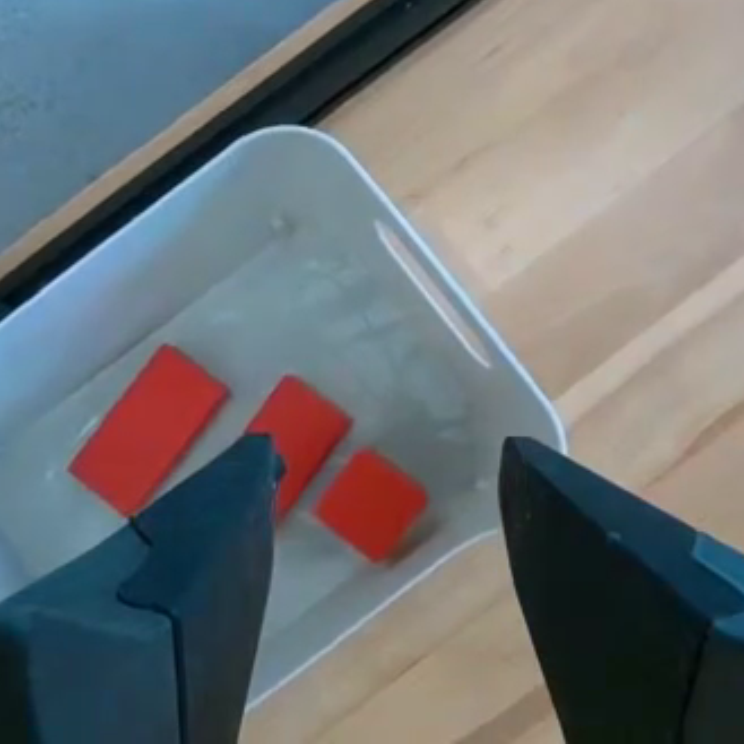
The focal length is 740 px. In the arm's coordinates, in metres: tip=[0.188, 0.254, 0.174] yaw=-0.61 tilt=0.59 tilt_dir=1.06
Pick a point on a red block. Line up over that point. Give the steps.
Red block: at (132, 451)
Spot straight below the gripper: (384, 503)
Gap right in the picture ≈ -0.093 m
Gap up in the picture ≈ 0.019 m
Picture right, in the arm's axes = (cos(yaw), sin(yaw)) = (cos(-0.61), sin(-0.61)) = (0.820, -0.573)
Picture up, in the arm's axes = (-sin(yaw), cos(yaw)) = (0.573, 0.820)
Move = gap right * picture right + gap up * picture up = -0.093 * (0.820, -0.573) + 0.019 * (0.573, 0.820) = (-0.065, 0.069) m
Target = tip + move = (0.188, 0.254) + (-0.065, 0.069) = (0.123, 0.323) m
Distance to move = sqrt((-0.065)^2 + 0.069^2) = 0.095 m
Already lined up (within 0.02 m)? 0.095 >= 0.02, so no
